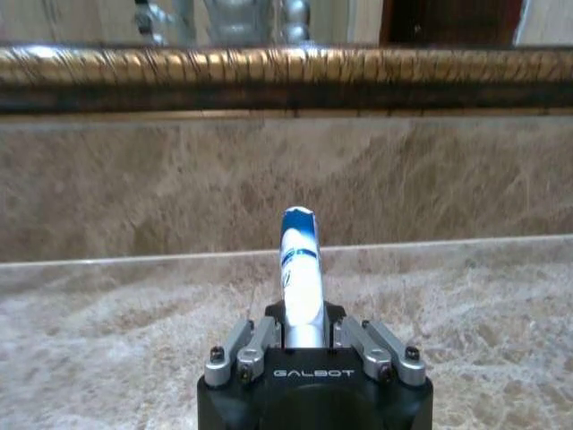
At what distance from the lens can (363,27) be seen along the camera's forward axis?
1523mm

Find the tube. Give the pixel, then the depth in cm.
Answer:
(299, 270), 21.9 cm

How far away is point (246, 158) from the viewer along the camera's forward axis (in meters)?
0.330

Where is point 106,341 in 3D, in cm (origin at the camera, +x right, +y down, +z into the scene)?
(-16.4, 8.3, 26.0)

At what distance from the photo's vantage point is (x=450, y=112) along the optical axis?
33.6 centimetres

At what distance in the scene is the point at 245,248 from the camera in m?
0.359

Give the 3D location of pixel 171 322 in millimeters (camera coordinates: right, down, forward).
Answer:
(-112, 74, 277)

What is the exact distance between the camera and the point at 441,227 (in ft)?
1.229

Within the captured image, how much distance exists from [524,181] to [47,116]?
560mm

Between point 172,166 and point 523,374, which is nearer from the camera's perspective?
point 523,374

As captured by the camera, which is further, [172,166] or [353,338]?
[172,166]

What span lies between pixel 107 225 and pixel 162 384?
18.1 cm

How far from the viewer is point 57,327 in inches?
10.75

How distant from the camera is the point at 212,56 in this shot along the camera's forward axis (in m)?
0.291

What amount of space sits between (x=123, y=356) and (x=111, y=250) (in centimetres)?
13.3

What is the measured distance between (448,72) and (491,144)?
96 mm

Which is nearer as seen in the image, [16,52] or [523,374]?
[523,374]

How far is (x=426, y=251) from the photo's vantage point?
1.193 ft
